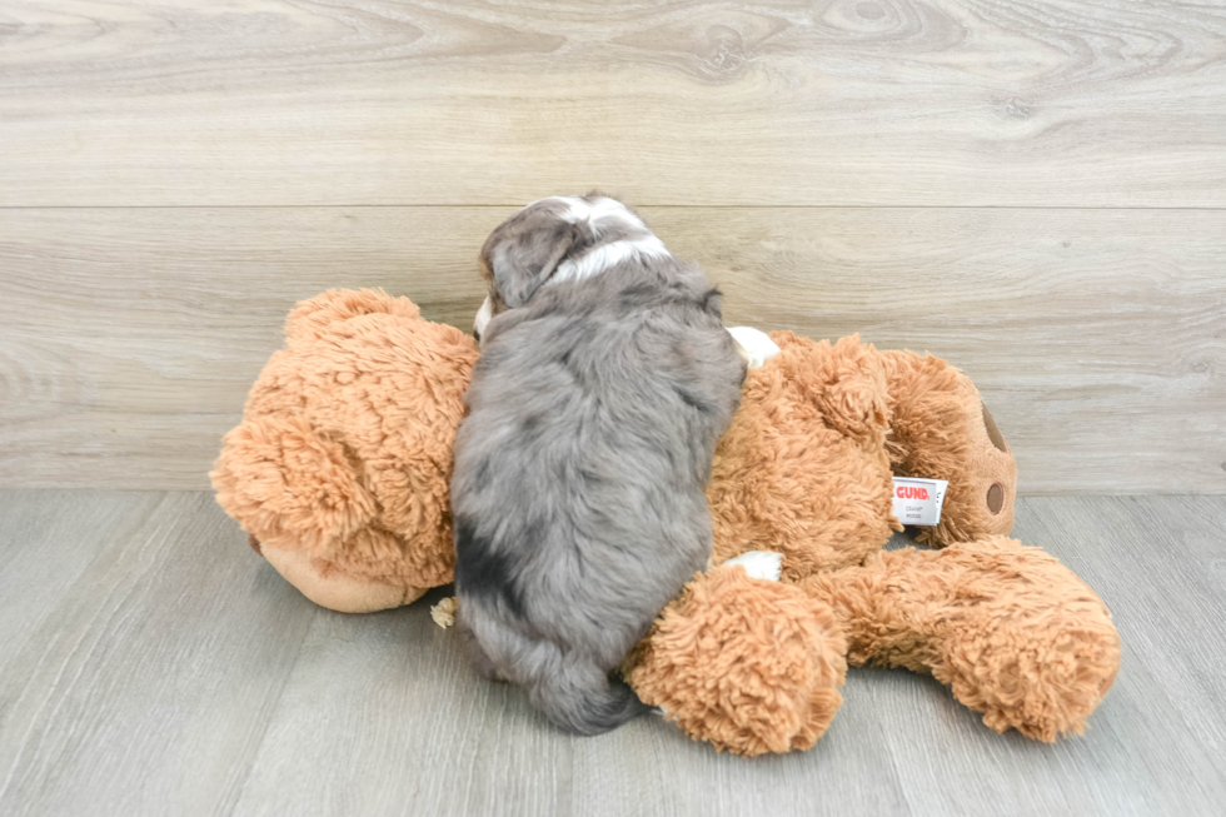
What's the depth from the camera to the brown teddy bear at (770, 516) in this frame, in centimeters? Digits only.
61.8
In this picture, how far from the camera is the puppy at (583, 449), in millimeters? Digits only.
538
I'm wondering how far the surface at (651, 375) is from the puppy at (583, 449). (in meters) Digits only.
0.053
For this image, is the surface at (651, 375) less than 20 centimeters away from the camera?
nope
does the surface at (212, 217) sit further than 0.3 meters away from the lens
yep
